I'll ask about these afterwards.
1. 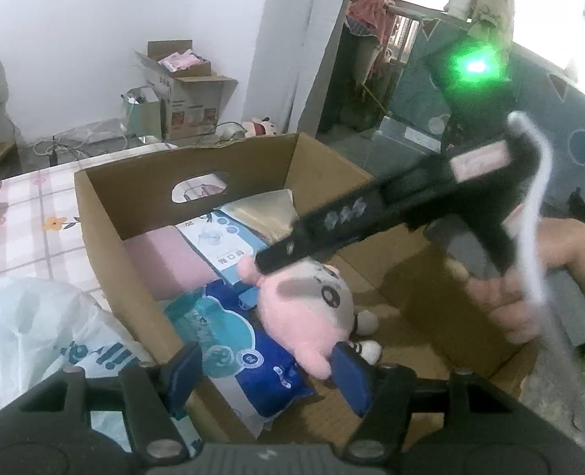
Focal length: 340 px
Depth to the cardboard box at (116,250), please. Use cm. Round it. Approximately 20 cm.
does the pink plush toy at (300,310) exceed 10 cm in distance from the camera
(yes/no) Yes.
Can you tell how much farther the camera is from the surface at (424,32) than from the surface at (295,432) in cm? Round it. Depth difference is 171 cm.
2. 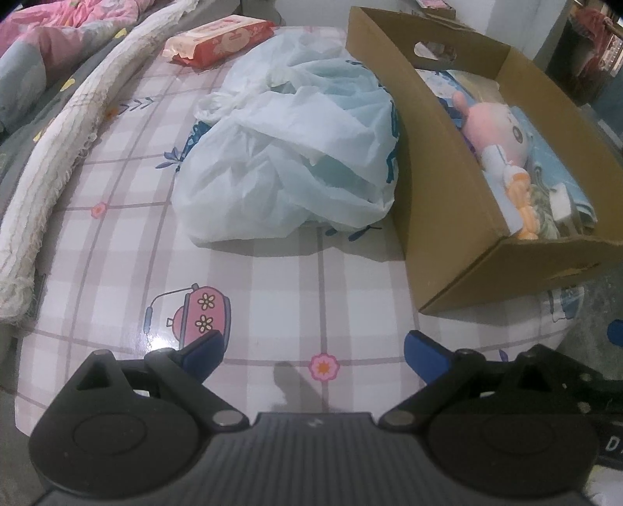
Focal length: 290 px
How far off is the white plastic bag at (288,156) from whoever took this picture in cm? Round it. I'd say 18 cm.
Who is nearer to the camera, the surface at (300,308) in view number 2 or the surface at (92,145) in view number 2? The surface at (300,308) in view number 2.
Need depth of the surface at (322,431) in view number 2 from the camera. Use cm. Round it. Roughly 6 cm from the viewpoint.
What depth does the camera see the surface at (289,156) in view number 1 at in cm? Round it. That's 44 cm.
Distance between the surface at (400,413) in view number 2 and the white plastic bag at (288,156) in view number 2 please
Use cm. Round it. I'd say 16 cm.
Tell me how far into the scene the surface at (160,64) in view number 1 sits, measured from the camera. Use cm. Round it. Approximately 147 cm.
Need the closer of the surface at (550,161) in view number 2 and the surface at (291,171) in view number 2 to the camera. The surface at (291,171) in view number 2, it seems.
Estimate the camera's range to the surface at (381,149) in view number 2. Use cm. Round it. About 16 cm from the camera.
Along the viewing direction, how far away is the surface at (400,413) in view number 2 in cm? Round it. About 6 cm.
